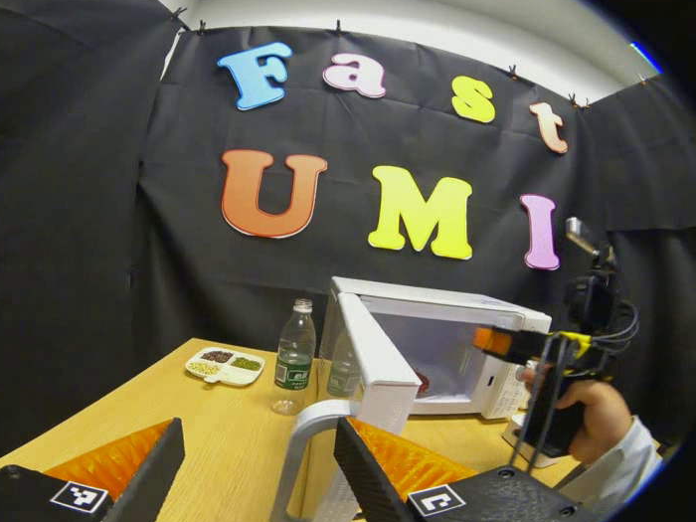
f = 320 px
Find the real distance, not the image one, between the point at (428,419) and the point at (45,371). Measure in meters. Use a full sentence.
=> The distance of the point at (428,419) from the point at (45,371) is about 0.867m.
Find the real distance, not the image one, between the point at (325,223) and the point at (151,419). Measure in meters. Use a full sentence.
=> The distance of the point at (325,223) from the point at (151,419) is about 0.719m.
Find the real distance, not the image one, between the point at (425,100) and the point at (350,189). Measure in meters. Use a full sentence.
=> The distance of the point at (425,100) from the point at (350,189) is about 0.502m.
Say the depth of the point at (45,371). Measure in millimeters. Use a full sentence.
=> Seen from the camera, the point at (45,371) lies at a depth of 449mm.
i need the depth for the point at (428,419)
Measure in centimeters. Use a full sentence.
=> The point at (428,419) sits 50.6cm from the camera.
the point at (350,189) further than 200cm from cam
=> no
